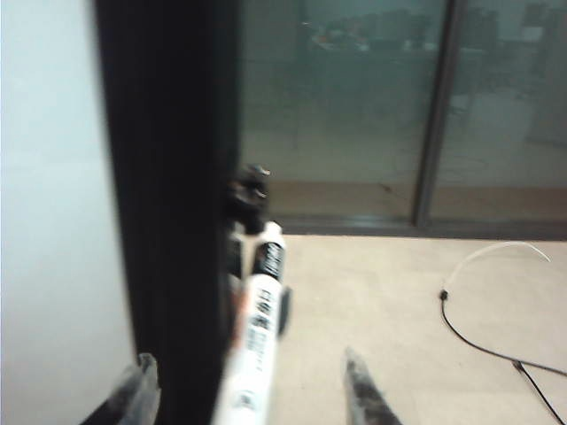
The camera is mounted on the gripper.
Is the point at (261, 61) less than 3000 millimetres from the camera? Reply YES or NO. YES
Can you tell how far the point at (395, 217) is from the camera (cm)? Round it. 196 centimetres
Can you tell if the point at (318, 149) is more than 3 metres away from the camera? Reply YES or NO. NO
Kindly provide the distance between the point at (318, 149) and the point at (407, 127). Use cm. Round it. 40 centimetres
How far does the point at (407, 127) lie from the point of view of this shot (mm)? 1761 millimetres
